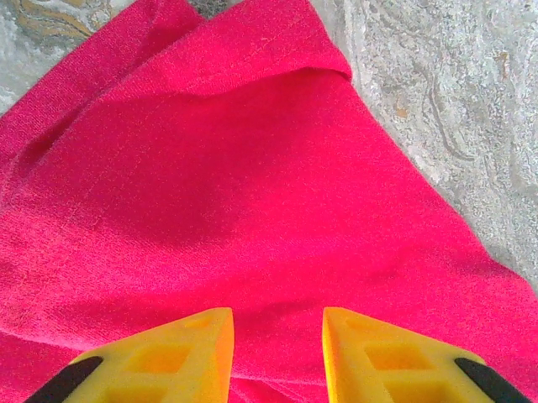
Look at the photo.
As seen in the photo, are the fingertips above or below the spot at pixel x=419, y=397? Above.
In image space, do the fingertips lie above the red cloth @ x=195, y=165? No.
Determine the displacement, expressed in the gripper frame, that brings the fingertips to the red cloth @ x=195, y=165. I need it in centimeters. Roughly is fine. 3 cm left, 4 cm up, 3 cm forward.
